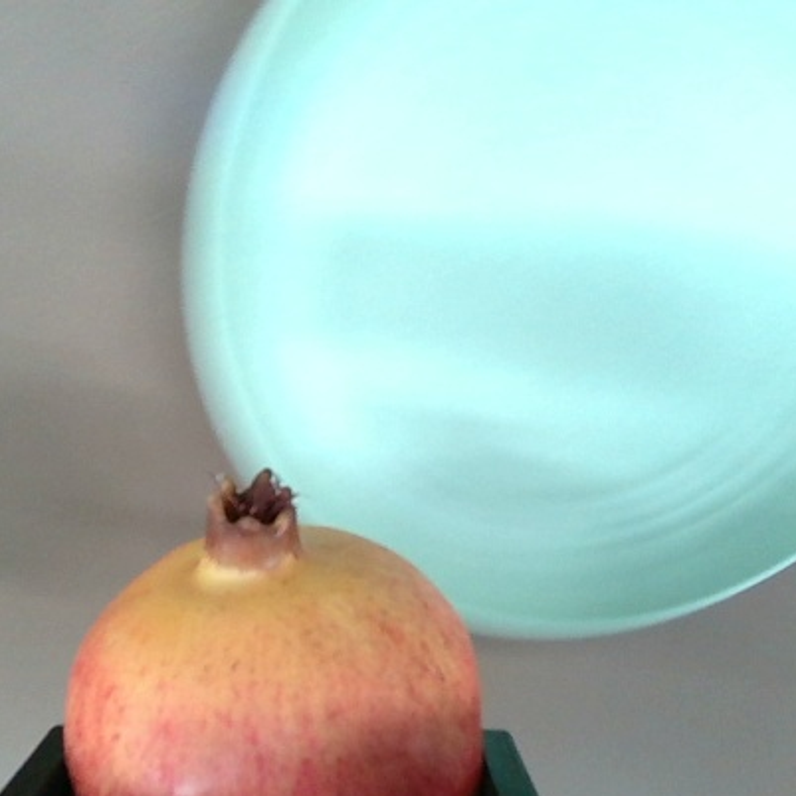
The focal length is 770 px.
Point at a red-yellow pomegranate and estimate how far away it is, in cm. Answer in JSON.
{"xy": [274, 717], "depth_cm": 11.8}
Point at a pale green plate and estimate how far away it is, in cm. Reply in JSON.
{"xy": [577, 296], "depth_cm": 23.4}
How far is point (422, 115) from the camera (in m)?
0.211
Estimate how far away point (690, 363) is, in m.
0.242
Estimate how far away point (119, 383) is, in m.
0.243
